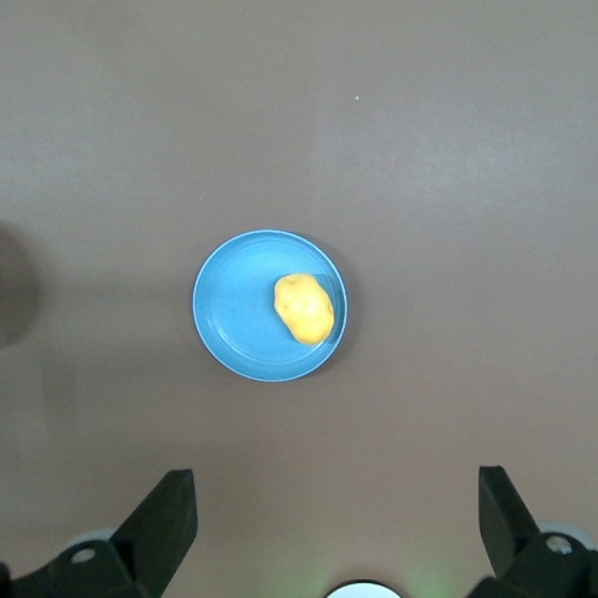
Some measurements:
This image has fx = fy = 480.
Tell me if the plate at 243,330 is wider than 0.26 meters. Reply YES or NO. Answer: NO
